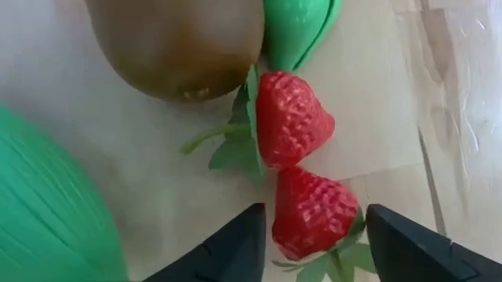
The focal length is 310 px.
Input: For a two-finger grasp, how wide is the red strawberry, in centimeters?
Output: 2.6 cm.
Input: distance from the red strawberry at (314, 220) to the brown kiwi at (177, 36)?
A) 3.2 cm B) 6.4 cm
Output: B
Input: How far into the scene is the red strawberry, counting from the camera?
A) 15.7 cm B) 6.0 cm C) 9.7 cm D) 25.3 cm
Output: C
